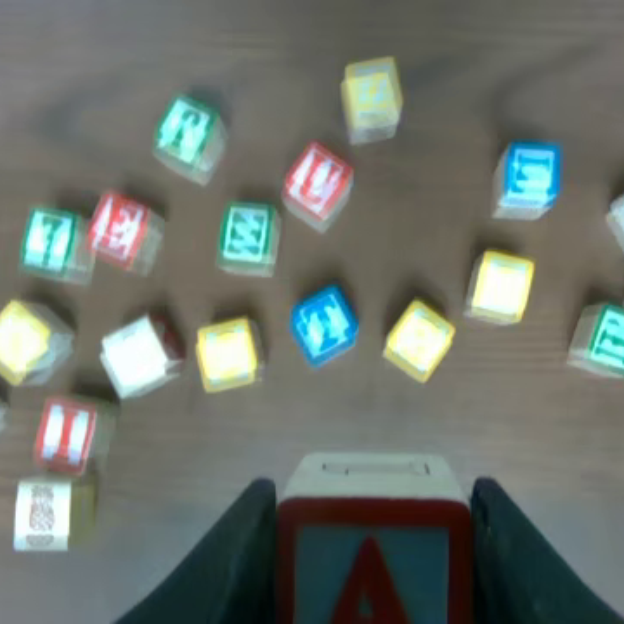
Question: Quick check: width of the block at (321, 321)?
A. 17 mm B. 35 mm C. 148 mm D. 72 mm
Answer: B

